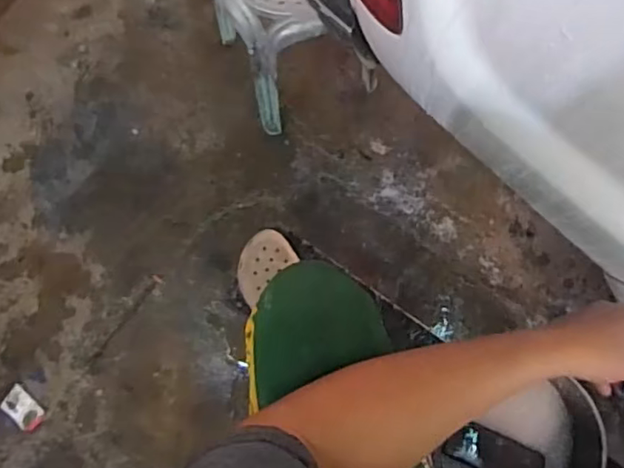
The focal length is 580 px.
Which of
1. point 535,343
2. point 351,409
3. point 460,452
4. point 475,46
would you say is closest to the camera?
point 351,409

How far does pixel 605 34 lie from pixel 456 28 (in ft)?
0.521

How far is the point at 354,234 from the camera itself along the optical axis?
4.894 feet

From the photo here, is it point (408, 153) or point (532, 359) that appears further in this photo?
point (408, 153)

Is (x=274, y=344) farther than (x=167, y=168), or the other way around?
(x=167, y=168)

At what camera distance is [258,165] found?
1.532 meters

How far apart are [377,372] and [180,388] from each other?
3.661ft

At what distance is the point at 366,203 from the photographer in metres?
1.500

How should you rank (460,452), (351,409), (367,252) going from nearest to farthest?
(351,409), (460,452), (367,252)

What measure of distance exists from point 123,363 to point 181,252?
312 mm

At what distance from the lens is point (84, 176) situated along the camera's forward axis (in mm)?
1541

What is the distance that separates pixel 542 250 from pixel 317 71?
75.3 cm

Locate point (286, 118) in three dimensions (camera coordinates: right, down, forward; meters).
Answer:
(-0.068, -0.311, 1.544)

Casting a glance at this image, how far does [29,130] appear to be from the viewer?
159.1cm

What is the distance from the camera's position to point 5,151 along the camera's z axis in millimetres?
1574

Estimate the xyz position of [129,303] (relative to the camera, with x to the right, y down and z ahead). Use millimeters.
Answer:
(-459, 175, 1489)

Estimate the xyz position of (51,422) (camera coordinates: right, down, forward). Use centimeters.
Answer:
(-63.5, 45.9, 146.0)

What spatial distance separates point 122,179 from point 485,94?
114.8cm

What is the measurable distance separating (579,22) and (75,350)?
1.402 m

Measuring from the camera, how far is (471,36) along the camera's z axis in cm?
54.1

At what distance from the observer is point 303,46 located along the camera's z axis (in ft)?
5.036

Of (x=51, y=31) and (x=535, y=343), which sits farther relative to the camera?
(x=51, y=31)

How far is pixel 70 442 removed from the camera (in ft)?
4.765
